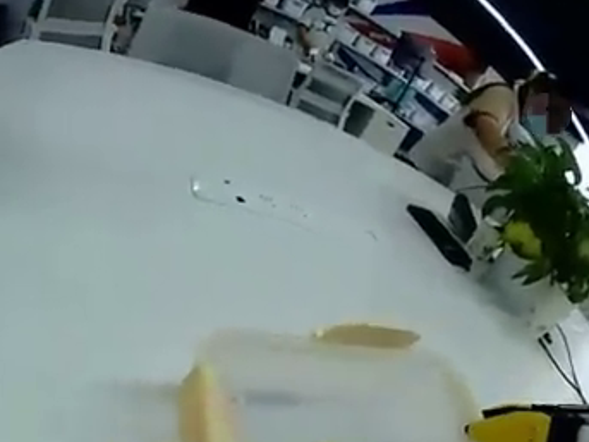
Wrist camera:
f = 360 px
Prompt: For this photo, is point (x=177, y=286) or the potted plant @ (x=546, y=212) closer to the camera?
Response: point (x=177, y=286)

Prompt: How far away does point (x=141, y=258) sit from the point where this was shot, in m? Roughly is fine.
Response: 0.25 m

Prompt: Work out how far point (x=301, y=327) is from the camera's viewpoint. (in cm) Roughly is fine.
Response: 28 cm

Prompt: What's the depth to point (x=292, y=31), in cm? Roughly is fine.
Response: 462 cm

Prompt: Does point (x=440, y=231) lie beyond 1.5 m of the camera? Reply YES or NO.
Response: NO

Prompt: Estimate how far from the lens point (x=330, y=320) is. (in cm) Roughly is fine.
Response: 31 cm

